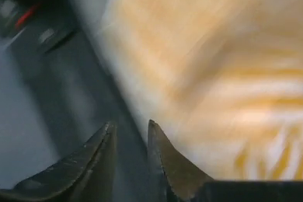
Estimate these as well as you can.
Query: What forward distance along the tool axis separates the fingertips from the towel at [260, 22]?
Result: Approx. 15.5 centimeters.
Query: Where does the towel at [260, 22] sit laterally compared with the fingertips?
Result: Probably 11.7 centimeters right.
